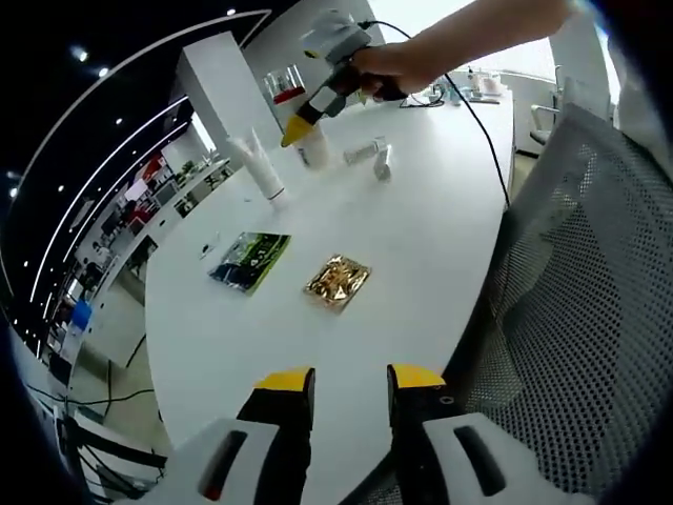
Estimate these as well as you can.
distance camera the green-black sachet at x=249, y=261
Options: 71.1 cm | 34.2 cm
34.2 cm
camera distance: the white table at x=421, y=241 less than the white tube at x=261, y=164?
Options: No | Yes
Yes
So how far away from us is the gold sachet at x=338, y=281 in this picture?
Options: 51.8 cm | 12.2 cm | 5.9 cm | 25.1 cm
25.1 cm
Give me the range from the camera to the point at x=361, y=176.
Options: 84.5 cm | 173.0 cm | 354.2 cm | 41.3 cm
41.3 cm
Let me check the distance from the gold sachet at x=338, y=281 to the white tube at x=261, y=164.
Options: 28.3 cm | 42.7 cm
28.3 cm
